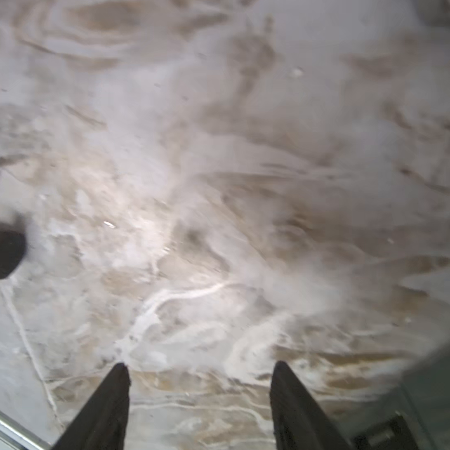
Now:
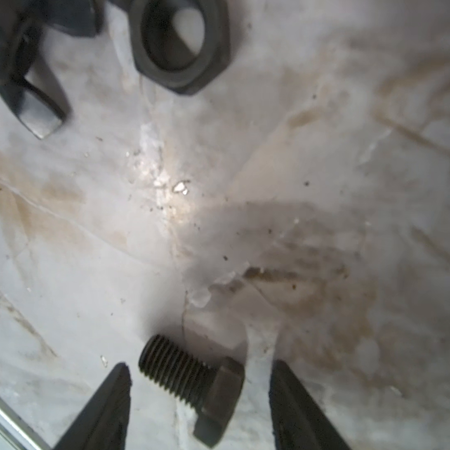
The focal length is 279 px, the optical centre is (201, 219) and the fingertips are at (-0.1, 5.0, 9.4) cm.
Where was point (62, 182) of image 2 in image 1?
out of view
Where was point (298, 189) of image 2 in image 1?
[1, 94]
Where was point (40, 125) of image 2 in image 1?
out of view
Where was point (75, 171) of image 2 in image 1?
out of view
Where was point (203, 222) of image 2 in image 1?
out of view
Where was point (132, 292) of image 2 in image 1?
out of view
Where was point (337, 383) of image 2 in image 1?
[79, 230]
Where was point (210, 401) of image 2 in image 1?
out of view
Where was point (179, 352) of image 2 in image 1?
out of view
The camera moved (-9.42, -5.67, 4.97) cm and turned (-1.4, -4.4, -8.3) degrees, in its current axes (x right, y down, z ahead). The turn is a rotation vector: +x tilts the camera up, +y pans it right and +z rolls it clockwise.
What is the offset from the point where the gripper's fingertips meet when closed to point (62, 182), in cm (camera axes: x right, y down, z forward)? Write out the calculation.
Match in image 1: out of view, so can't triangulate
Estimated depth ≈ 9.3 cm
Right of the camera = (x - centre x) * depth / focal length = (62 - 201) * 9.3 / 279 = -4.6 cm
Down from the camera = (y - centre y) * depth / focal length = (182 - 219) * 9.3 / 279 = -1.2 cm
Offset = (right, down, depth) - fingertips = (-4.6, -1.2, 9.3) - (-0.1, 5.0, 9.4) = (-4.5, -6.2, -0.1) cm
Between the fingers? no
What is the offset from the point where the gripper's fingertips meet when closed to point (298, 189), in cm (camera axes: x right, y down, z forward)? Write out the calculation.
Match in image 1: (1, 94)
Lens distortion: small
Without the rotation = (1, 94) rotated by (1.4, 4.4, 8.3) degrees = (49, 67)
Parallax in x = 49 - 298 = -249 px
Pixels from centre = 49 - 201 = -152 px
Depth = (focal length * move right - pixels from centre * move ahead) / parallax = (279 * (-9.42) - (-152) * 4.97) / (-249) = (-2628.18 - (-755.44)) / (-249) = -1872.74 / (-249) = 7.5 cm
Right of the camera = (x - centre x) * depth / focal length = (298 - 201) * 7.5 / 279 = 2.6 cm
Down from the camera = (y - centre y) * depth / focal length = (189 - 219) * 7.5 / 279 = -0.8 cm
Offset = (right, down, depth) - fingertips = (2.6, -0.8, 7.5) - (-0.1, 5.0, 9.4) = (2.7, -5.8, -1.9) cm
Between the fingers? no
